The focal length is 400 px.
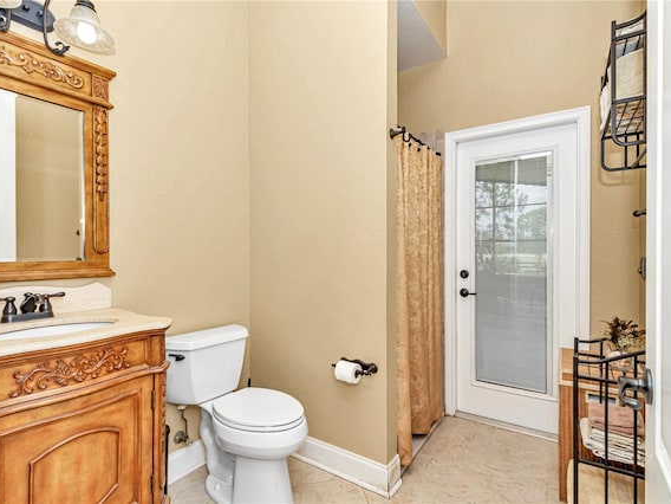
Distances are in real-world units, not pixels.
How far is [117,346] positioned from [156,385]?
0.21 meters

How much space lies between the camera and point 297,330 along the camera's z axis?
7.28 feet

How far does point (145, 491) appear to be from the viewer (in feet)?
4.57

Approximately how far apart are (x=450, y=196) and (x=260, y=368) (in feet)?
5.50

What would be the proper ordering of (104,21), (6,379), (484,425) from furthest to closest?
(484,425) → (104,21) → (6,379)

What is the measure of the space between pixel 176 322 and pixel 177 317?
0.08ft

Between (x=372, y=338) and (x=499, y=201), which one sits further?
(x=499, y=201)

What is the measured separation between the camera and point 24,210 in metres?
1.57

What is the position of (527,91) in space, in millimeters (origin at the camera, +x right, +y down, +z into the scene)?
(1193, -995, 2437)

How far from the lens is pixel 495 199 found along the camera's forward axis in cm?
262

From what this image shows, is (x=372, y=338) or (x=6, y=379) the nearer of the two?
(x=6, y=379)

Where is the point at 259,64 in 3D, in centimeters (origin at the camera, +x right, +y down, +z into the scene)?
(-44, -109, 234)

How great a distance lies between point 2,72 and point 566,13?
2823 mm

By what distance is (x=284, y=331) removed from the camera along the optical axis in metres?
2.27

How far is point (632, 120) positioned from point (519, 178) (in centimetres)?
122

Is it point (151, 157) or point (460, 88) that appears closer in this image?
point (151, 157)

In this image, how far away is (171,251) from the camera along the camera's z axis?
2014mm

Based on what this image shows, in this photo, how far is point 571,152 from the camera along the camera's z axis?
2.35m

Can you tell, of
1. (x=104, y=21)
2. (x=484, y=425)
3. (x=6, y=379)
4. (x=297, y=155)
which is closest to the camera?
(x=6, y=379)

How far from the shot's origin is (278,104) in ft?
7.41

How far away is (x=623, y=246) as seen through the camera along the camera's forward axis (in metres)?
2.17

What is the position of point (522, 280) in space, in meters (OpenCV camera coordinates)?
(1.21, 0.19, 2.54)

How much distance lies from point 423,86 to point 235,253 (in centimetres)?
179
